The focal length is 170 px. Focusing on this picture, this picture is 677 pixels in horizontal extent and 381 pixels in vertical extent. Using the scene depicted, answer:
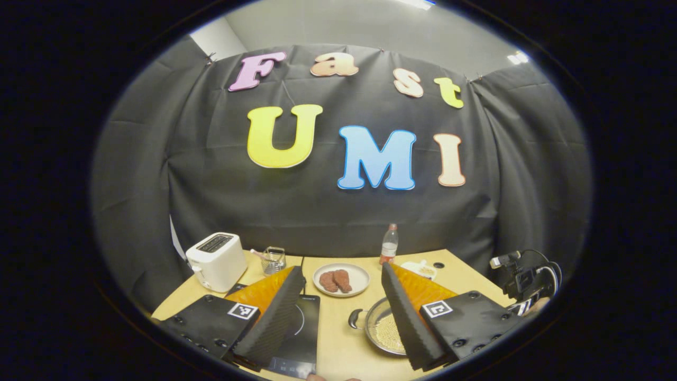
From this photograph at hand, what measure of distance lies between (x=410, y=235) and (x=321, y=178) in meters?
0.516

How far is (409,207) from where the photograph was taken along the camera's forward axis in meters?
0.707

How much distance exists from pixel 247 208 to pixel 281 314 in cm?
73.1

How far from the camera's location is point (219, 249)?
42.0cm

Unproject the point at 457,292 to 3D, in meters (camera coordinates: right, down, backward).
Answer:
(0.417, 0.402, -0.374)

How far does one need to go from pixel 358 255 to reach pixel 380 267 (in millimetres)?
141

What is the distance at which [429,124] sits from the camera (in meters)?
0.666

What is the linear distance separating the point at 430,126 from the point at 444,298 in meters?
0.827

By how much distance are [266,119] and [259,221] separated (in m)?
0.525

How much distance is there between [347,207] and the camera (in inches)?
27.93

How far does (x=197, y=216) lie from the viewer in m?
0.692

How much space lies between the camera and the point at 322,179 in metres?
0.689

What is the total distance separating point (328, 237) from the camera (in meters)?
0.731

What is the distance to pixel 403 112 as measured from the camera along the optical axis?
0.658 meters

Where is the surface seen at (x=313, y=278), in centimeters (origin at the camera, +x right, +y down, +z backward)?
(-8.7, 35.0, -52.8)

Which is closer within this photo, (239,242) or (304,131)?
(239,242)

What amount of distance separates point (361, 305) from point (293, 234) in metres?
0.455

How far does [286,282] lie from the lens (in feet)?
0.350

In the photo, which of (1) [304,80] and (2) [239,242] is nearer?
(2) [239,242]

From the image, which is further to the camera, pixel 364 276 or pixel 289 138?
pixel 289 138

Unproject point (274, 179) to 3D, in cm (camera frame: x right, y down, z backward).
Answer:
(-27.0, -5.9, -68.3)
